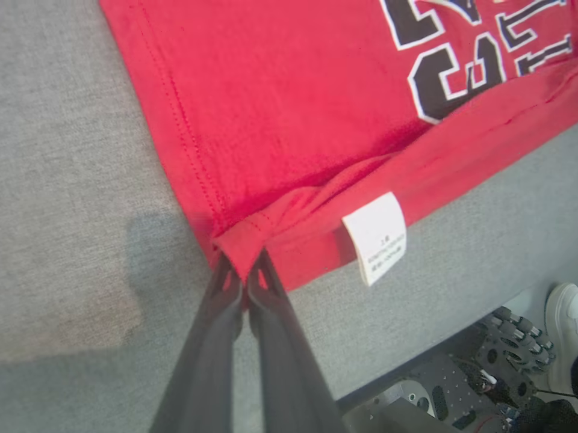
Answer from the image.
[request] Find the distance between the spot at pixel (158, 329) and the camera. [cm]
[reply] ~12.2cm
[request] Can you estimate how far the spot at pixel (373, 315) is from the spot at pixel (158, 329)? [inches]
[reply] ~4.6in
